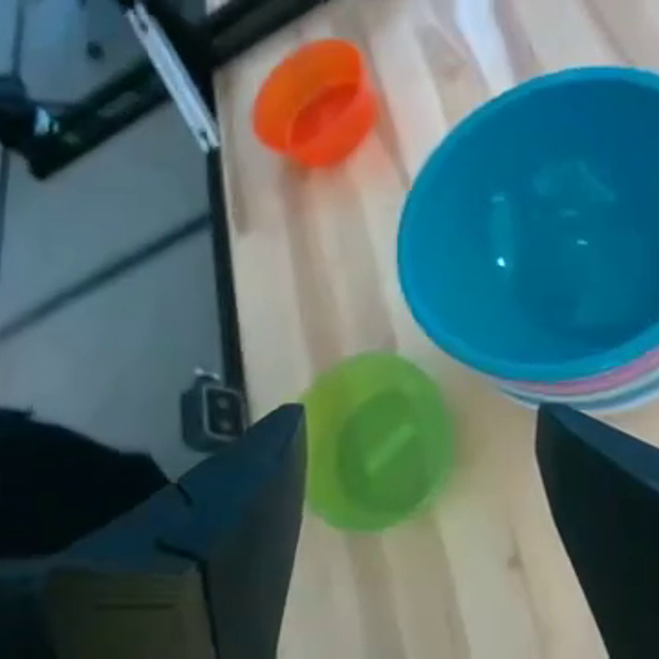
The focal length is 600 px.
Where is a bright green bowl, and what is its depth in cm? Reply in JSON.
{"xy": [376, 410], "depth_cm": 44.2}
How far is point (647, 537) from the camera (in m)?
0.074
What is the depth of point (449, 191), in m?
0.312
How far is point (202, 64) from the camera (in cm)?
66.1
